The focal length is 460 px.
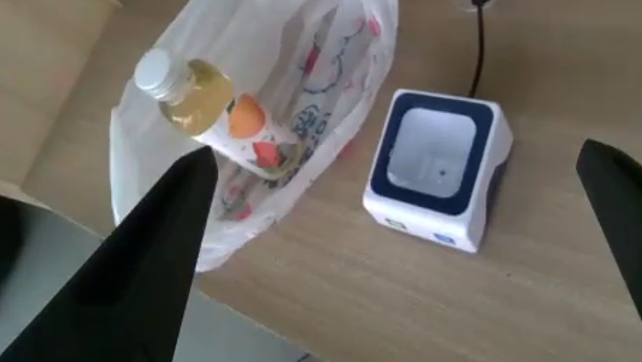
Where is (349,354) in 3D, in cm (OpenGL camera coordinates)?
(2.7, -15.3, -40.3)

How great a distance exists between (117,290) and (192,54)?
0.419 meters

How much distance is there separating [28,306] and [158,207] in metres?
2.086

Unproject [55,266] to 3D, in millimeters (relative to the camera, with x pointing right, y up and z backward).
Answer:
(-1009, -330, -1833)

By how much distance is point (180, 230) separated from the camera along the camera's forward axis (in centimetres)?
9.8

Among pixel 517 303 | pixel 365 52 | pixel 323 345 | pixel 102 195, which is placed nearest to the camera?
pixel 517 303

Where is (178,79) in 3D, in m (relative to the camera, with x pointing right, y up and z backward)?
(-0.111, 0.081, -0.373)

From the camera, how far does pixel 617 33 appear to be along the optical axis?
1.260ft

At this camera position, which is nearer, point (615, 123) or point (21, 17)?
point (615, 123)

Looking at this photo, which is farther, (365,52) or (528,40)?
(365,52)

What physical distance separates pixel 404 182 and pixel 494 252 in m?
0.097

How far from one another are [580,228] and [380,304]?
0.179m

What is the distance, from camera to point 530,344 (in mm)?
336

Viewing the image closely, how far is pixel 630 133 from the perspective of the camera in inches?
13.83

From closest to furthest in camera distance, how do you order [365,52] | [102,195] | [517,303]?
[517,303]
[365,52]
[102,195]

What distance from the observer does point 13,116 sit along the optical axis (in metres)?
0.714

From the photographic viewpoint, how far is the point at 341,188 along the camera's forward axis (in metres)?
0.467

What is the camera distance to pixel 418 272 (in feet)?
1.304

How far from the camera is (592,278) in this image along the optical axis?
330 mm

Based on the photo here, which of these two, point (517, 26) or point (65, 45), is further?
point (65, 45)

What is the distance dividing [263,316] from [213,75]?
9.29 inches

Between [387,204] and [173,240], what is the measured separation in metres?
0.290

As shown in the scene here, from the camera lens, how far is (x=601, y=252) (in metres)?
0.333
